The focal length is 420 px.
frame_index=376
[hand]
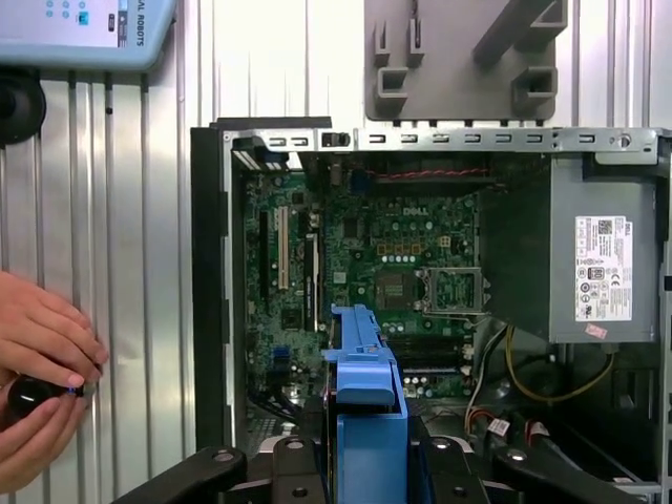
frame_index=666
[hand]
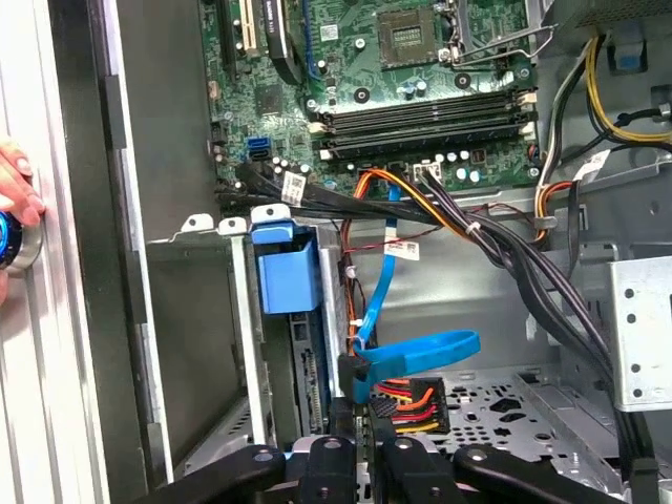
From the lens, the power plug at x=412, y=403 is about 18.8 cm away.
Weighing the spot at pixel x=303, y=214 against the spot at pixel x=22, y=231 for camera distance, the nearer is the spot at pixel x=303, y=214.
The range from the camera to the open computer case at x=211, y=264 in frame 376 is 28.9 cm.
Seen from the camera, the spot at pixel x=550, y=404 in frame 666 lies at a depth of 27.4 cm.
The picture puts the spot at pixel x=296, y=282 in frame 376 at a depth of 44.3 cm.
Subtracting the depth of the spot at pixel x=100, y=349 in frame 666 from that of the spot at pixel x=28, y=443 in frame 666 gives 20.5 cm.
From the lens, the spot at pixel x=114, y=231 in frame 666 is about 17.5 cm away.
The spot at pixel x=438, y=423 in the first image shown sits 45.2 cm from the camera.
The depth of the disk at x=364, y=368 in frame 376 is 13.4 cm.
